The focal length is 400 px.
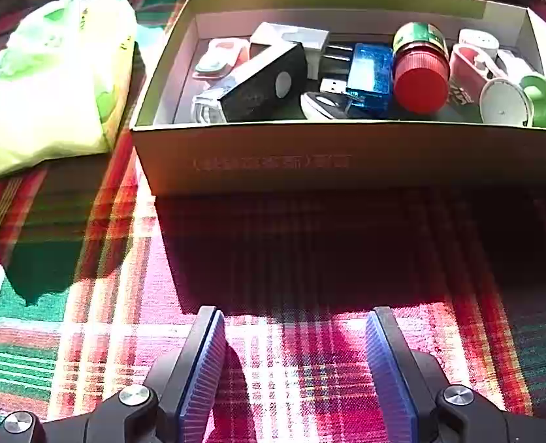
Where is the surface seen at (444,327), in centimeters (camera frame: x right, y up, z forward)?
(5.8, -3.6, 12.4)

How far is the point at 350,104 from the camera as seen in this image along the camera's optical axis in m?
0.18

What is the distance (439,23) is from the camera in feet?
0.78

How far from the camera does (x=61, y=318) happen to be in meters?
0.13

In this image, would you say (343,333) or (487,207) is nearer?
(343,333)

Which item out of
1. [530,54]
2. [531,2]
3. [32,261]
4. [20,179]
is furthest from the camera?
[531,2]

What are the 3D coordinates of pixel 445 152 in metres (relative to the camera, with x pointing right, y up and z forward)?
(0.066, 0.027, 0.144)

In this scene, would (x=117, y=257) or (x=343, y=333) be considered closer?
(x=343, y=333)

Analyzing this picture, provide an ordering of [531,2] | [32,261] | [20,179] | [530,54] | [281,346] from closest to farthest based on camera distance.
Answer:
[281,346], [32,261], [20,179], [530,54], [531,2]

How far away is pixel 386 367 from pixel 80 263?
0.12 meters

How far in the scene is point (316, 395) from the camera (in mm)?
114

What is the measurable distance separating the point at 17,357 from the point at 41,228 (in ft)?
0.20

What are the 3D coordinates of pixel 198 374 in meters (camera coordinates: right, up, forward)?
(-0.018, -0.036, 0.088)

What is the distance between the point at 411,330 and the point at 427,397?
0.172 ft

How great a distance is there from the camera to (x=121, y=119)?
0.20m

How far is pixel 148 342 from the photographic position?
12.6cm

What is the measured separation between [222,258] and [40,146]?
0.11m

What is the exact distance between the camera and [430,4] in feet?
0.75

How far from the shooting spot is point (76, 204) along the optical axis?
166 mm

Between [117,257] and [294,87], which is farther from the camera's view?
[294,87]

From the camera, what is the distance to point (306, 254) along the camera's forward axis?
14.6cm

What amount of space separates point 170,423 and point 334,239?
0.10m
